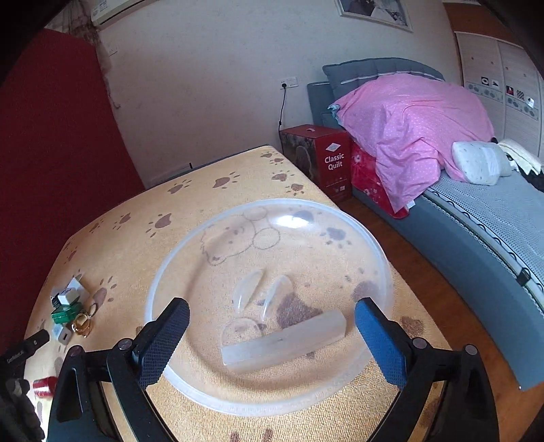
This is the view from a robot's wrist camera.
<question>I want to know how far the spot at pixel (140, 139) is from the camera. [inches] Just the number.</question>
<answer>50.0</answer>
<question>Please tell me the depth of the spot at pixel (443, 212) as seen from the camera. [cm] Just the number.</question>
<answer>72.7</answer>
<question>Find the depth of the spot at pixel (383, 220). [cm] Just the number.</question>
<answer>121.3</answer>
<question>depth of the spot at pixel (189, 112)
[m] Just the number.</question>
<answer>1.290</answer>
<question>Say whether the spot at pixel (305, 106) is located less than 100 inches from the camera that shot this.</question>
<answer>Yes</answer>
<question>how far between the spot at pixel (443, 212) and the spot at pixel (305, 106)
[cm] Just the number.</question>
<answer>135.0</answer>
